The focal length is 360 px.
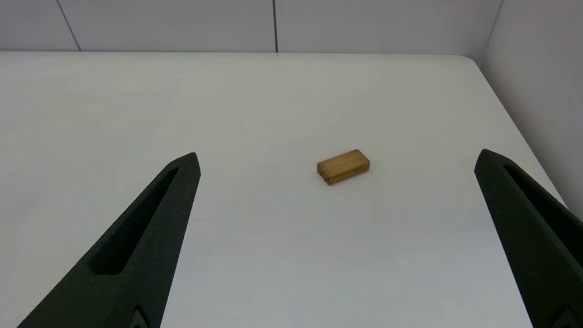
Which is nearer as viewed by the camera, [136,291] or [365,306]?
[136,291]

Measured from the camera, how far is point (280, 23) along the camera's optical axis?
0.685m

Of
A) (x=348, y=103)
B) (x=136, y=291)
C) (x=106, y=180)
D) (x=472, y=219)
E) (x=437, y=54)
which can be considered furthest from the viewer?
(x=437, y=54)

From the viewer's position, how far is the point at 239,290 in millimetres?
332

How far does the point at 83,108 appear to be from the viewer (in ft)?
1.950

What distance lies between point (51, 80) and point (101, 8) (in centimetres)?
16.3

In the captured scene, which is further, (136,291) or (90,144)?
(90,144)

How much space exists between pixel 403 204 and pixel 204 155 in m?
0.265

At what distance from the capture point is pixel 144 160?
0.484 metres

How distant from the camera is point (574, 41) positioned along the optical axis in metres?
0.456

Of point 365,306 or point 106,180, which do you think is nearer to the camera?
point 365,306

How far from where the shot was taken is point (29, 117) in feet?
1.889

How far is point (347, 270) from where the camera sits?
34.4 centimetres

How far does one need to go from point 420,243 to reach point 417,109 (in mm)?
264

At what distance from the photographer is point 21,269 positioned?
35.9 centimetres

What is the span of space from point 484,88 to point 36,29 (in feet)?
2.791

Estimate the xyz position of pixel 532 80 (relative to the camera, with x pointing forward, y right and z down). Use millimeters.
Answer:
(539, 370, -127)

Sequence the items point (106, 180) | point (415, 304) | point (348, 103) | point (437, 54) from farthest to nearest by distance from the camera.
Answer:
point (437, 54) > point (348, 103) > point (106, 180) > point (415, 304)

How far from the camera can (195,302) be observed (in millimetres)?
324

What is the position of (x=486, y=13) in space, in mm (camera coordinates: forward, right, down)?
(648, 356, -273)

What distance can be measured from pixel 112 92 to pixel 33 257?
34.3 centimetres

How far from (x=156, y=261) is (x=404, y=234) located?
1.076 feet

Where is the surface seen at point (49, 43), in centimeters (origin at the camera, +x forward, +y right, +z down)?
(74.7, -48.9, -24.4)
